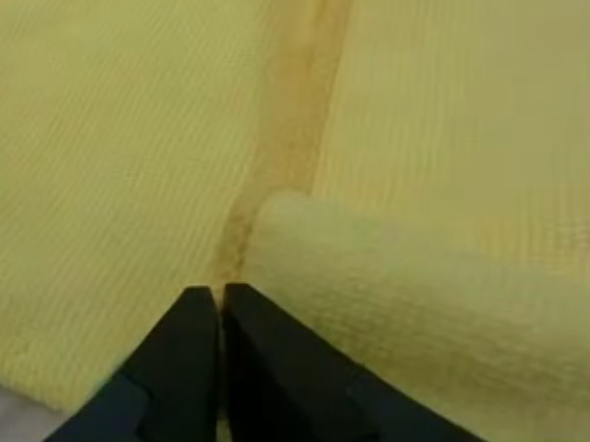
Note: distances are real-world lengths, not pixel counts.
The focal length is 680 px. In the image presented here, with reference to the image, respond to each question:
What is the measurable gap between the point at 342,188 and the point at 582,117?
5.1 centimetres

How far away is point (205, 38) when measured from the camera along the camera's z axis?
17.0 centimetres

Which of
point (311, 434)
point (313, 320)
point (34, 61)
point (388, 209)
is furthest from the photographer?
point (34, 61)

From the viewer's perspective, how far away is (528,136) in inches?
5.98

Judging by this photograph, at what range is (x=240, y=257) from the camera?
13.6 cm

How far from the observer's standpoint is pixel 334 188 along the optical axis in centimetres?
14.8

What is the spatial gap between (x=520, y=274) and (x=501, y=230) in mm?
19

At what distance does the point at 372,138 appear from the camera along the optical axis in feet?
0.507

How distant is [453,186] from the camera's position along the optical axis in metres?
0.147

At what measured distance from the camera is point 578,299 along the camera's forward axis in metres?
0.121

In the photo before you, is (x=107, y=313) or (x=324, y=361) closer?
(x=324, y=361)

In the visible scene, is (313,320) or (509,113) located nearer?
(313,320)

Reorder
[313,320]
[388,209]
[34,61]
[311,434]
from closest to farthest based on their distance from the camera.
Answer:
[311,434] → [313,320] → [388,209] → [34,61]

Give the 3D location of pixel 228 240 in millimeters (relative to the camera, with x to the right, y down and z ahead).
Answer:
(-14, 4, 140)

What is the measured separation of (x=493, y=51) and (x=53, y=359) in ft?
0.391

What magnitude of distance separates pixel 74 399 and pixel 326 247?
0.056 m

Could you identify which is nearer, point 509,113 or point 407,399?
point 407,399

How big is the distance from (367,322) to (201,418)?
58 mm

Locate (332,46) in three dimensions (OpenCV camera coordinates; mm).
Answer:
(8, -42, 169)

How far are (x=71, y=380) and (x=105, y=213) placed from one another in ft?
0.122

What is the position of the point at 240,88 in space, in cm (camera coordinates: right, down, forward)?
(-1.3, -3.2, 16.2)

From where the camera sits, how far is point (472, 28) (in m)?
0.169

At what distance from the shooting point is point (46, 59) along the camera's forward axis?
16.7cm
